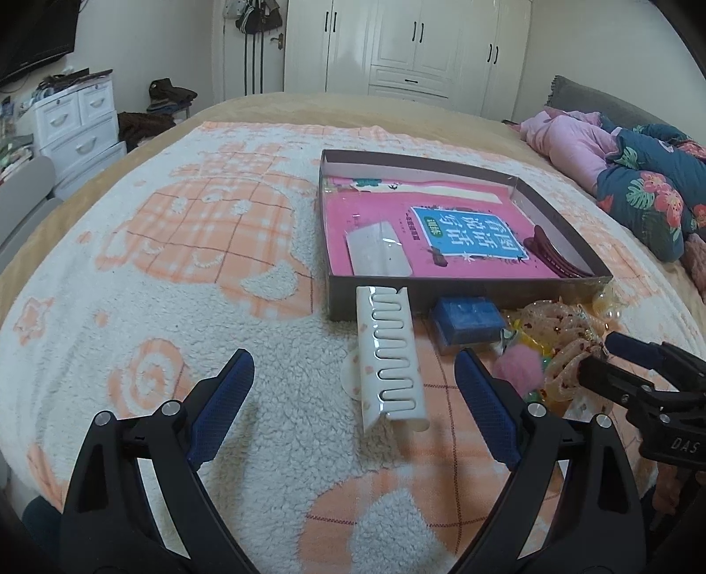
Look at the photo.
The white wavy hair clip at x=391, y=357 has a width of twenty-seven millimetres.
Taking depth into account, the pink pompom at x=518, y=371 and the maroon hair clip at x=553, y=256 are two hundred five millimetres apart.
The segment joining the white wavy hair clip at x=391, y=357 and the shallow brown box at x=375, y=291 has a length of thirty-six millimetres.
